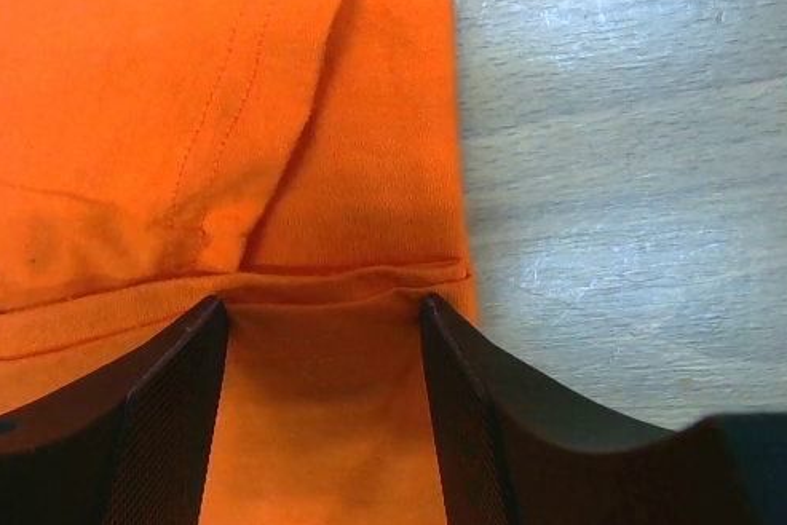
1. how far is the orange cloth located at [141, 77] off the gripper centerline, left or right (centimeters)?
left 4.0
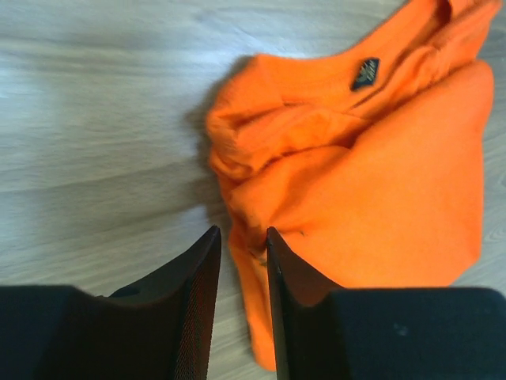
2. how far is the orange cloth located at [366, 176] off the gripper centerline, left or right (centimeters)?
right 7.2
